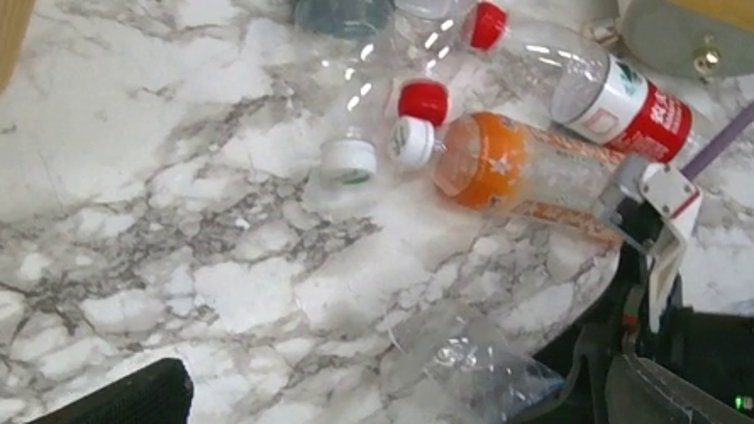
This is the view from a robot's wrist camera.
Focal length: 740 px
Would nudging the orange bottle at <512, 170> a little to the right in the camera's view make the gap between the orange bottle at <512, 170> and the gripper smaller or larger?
Larger
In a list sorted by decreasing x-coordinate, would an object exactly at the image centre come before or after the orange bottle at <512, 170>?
After
